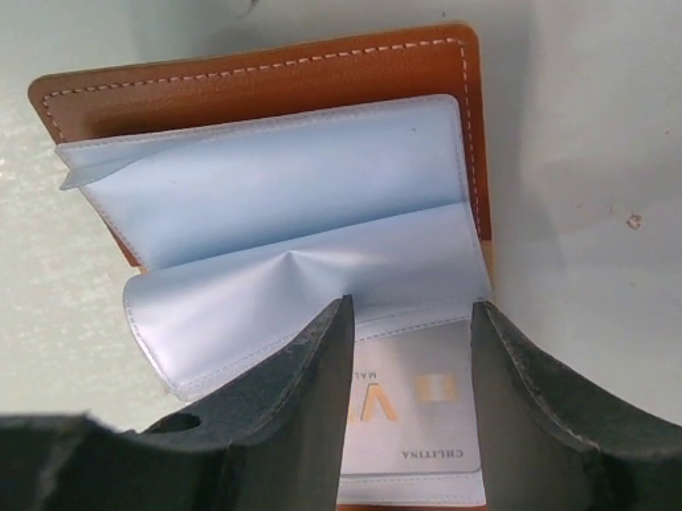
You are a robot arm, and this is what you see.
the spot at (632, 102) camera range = 5.3 in.
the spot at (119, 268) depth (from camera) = 7.6 in.
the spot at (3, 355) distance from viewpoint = 8.7 in.
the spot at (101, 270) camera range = 7.7 in.
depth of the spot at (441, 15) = 5.5 in.
